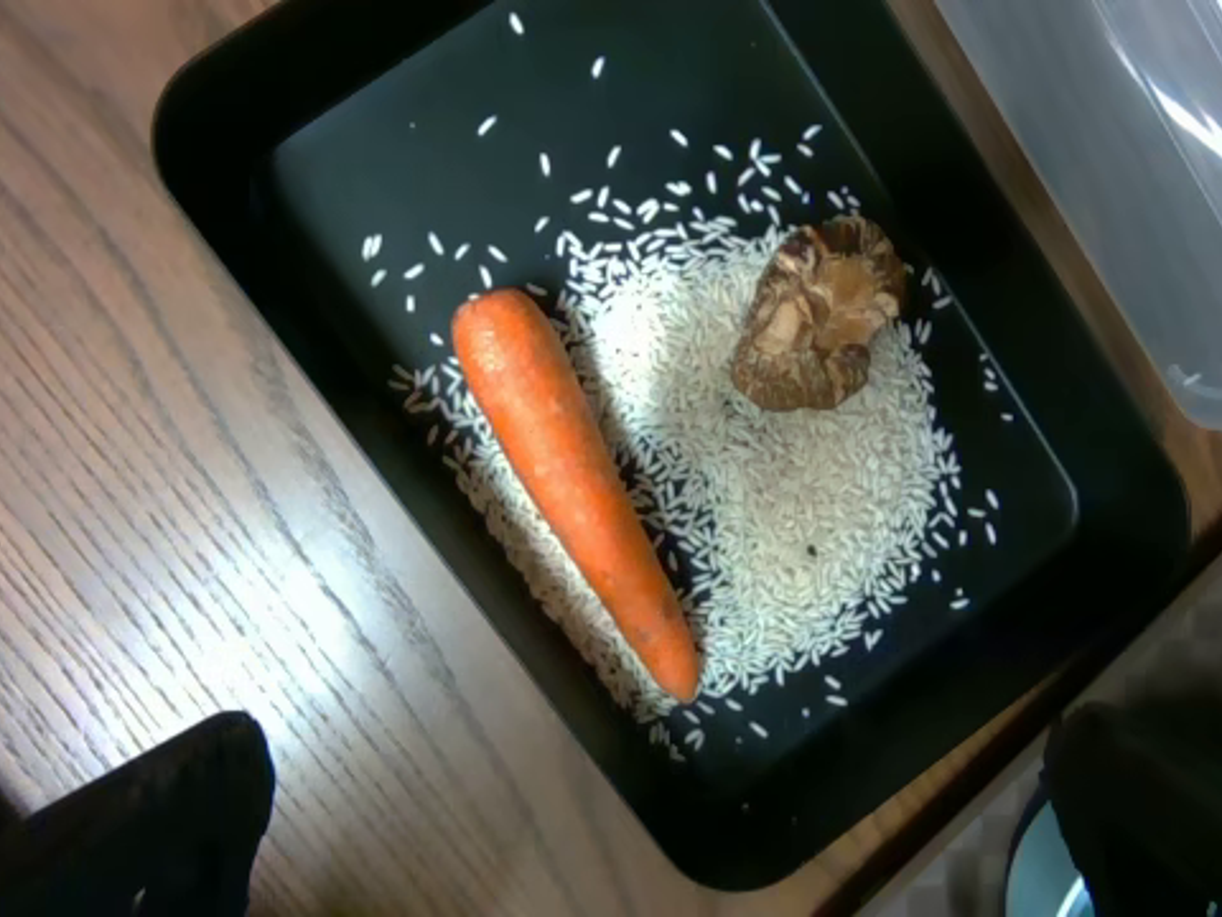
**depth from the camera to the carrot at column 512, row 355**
approximately 22.5 centimeters

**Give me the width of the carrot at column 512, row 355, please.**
approximately 2.4 centimeters

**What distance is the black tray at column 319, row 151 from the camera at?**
approximately 24.5 centimeters

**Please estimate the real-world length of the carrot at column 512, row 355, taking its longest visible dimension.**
approximately 13.2 centimeters

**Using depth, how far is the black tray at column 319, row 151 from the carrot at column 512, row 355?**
approximately 9.1 centimeters

